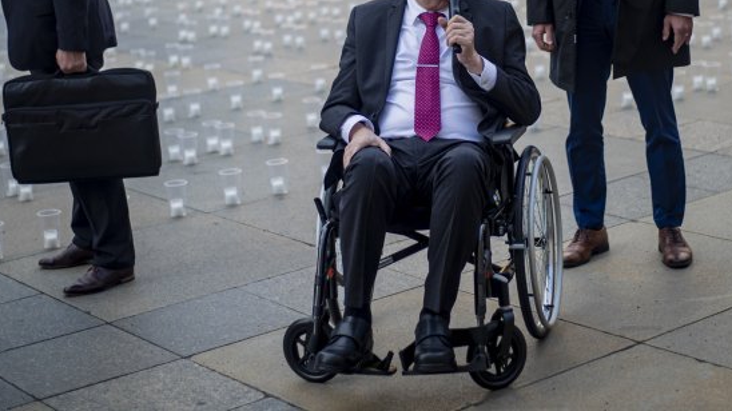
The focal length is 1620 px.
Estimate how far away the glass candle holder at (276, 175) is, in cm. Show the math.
Edge pixels: (277, 157), (277, 197)
Physical span ≈ 19.5 cm
Span in the image = 197 - 157 = 40 px
Depth = focal length · physical span / span in the image = 1620 · 19.5 / 40 = 789.8 cm
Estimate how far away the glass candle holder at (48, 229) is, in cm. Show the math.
Edge pixels: (48, 209), (53, 250)
Physical span ≈ 18.7 cm
Span in the image = √((53 - 48)² + (250 - 209)²) = 41 px
Depth = focal length · physical span / span in the image = 1620 · 18.7 / 41 = 738.9 cm
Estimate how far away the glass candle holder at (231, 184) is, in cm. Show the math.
Edge pixels: (230, 167), (229, 206)
Physical span ≈ 19.2 cm
Span in the image = √((230 - 229)² + (206 - 167)²) = 39 px
Depth = focal length · physical span / span in the image = 1620 · 19.2 / 39 = 797.5 cm
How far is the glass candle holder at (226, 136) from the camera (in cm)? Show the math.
Edge pixels: (227, 122), (225, 156)
Physical span ≈ 19.7 cm
Span in the image = √((227 - 225)² + (156 - 122)²) = 34 px
Depth = focal length · physical span / span in the image = 1620 · 19.7 / 34 = 938.6 cm
